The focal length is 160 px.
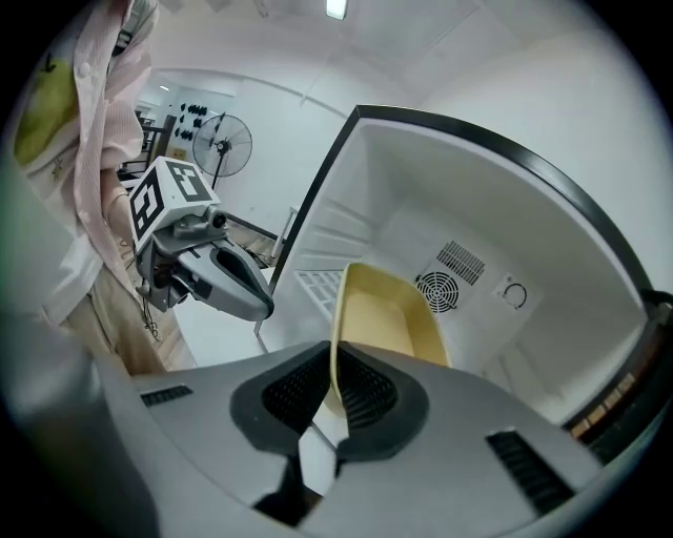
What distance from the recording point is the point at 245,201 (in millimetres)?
2080

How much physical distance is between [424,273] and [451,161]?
0.730 ft

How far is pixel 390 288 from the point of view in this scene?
8.21 inches

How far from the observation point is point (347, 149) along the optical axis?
169 millimetres

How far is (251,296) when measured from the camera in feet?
0.475

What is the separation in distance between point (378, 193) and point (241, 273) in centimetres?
24.3

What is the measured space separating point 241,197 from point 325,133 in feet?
4.929

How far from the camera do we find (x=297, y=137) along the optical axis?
1743 mm

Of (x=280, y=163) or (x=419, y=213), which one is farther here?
(x=280, y=163)

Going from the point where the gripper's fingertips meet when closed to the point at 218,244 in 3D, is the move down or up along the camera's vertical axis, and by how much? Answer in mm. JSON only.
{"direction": "up", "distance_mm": 79}

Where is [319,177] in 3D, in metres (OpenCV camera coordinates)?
(-0.025, -0.119, 0.194)

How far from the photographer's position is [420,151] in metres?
0.144

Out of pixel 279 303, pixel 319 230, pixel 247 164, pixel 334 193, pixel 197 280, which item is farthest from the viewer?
pixel 247 164

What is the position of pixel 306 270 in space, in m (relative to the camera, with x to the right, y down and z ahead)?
(-0.053, 0.008, 0.268)

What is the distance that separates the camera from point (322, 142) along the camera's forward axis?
1798mm

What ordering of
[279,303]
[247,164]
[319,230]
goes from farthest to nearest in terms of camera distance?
1. [247,164]
2. [279,303]
3. [319,230]

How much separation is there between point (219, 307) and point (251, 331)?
0.271 meters

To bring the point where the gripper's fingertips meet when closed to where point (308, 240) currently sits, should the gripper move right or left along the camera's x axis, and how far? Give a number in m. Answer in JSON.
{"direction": "left", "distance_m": 0.036}

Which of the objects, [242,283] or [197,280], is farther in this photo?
[242,283]

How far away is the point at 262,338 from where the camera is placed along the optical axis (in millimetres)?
306

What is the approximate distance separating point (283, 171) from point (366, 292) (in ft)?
7.654

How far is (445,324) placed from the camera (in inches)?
10.53

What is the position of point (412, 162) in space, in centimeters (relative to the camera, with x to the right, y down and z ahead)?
(10.1, -14.0, 17.8)

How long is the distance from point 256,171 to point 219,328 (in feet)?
7.752

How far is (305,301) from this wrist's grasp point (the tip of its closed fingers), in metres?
0.151

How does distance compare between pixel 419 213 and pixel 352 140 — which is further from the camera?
pixel 419 213

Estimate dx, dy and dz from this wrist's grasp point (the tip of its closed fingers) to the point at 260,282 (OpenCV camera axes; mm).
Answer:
(-83, -34, 66)
